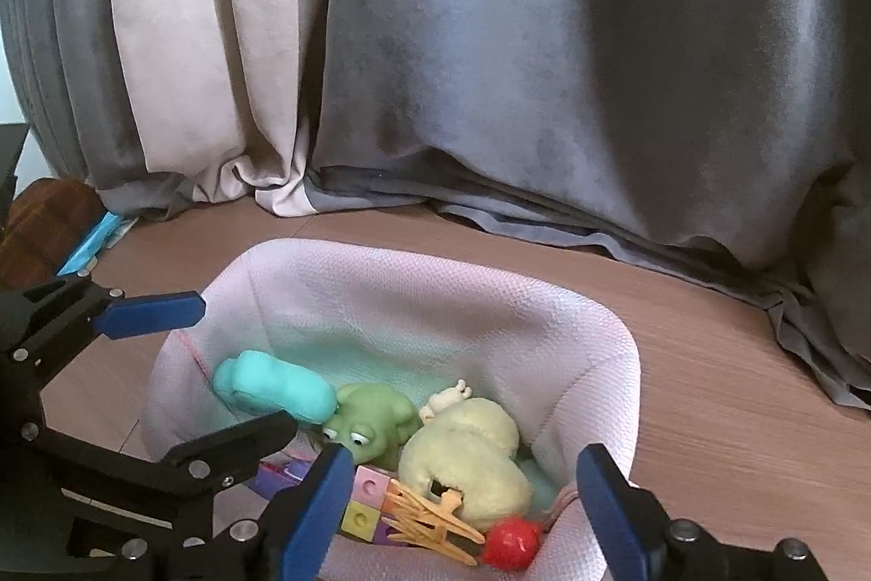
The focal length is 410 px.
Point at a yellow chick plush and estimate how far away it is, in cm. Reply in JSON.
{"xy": [470, 464], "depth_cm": 16.3}
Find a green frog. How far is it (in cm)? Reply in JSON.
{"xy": [371, 421], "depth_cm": 21.6}
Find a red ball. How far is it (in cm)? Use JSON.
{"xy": [510, 544], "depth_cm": 13.9}
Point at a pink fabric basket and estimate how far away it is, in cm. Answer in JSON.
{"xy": [424, 279], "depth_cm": 20.0}
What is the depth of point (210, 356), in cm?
19.7
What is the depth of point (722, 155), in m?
0.239
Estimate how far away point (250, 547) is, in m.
0.067
